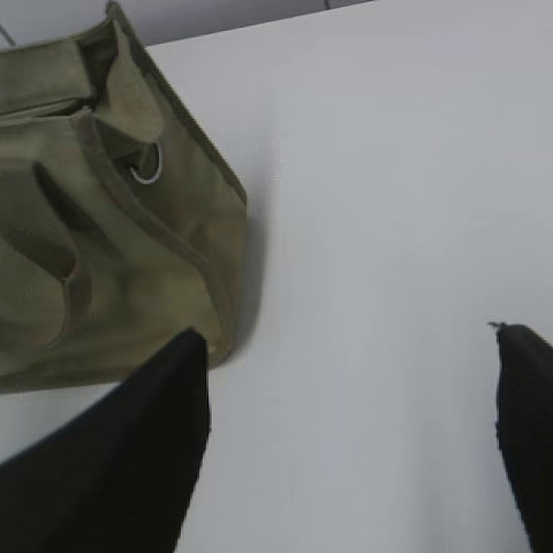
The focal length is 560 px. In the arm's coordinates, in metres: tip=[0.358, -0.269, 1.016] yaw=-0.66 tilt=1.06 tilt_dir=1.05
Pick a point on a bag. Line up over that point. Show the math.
Bag: at (116, 206)
Where the gripper would land: (455, 548)
Error right in the picture ~ -0.149 m
Error up in the picture ~ 0.151 m
Picture right, in the arm's axes = (cos(yaw), sin(yaw)) = (cos(-0.66), sin(-0.66)) = (0.790, -0.613)
Picture up, in the arm's axes = (-sin(yaw), cos(yaw)) = (0.613, 0.790)
Move = error right * picture right + error up * picture up = -0.149 * (0.790, -0.613) + 0.151 * (0.613, 0.790) = (-0.025, 0.211) m
Target = tip + move = (0.358, -0.269) + (-0.025, 0.211) = (0.333, -0.058) m
Distance to move = sqrt((-0.025)**2 + 0.211**2) = 0.212 m
Lined up already (within 0.02 m)? 0.212 >= 0.02, so no
